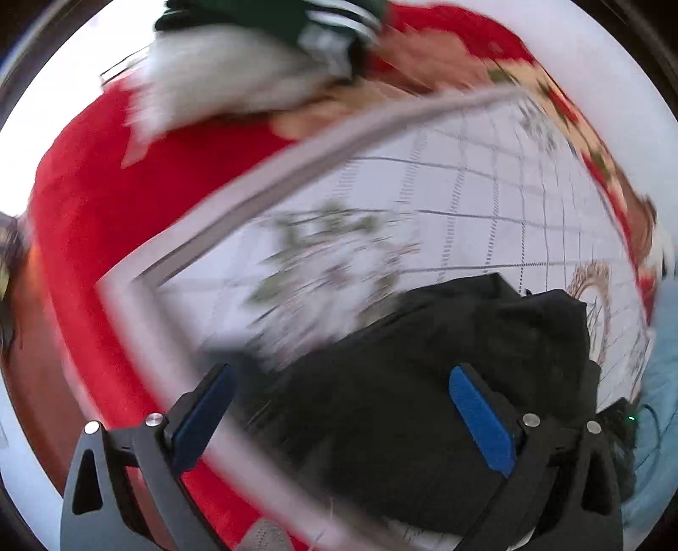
[request] If I'm looking through this camera, how far away is the printed bed cover at (x=466, y=203)? Report lengths in centimeters. Round it. Spell it out.
[reply] Twenty-two centimetres.
[request] If I'm looking through this camera, how far away is the surface at (x=222, y=131)? Report lengths in centimeters. Round it. Spell it out.
[reply] Nineteen centimetres.
[request] If I'm looking through this camera, how far away is the surface at (x=332, y=249)? Report lengths in centimeters. Round it. Spell it out.
[reply] Nineteen centimetres.
[request] If I'm looking through this camera, how far away is the surface at (x=122, y=262)? Report lengths in centimeters. Round it. Spell it out.
[reply] Sixteen centimetres.
[request] If I'm looking through this camera, how far away is the surface at (x=118, y=276)? Report lengths in centimeters. Round it. Spell it out.
[reply] Fifteen centimetres.
[request] If I'm looking through this camera, how far away is the surface at (x=390, y=148)? Report lengths in centimeters. Round it. Spell it out.
[reply] Twenty-one centimetres.
[request] Tell me the distance between the printed bed cover at (x=466, y=203) and the surface at (x=451, y=90). Report lengths in centimeters. Round it. Spell it out.
[reply] Twenty centimetres.
[request] Please report the distance between the lens and the surface at (x=451, y=90). Report lengths in centimeters. Round it. Spell it out.
[reply] Twenty-six centimetres.
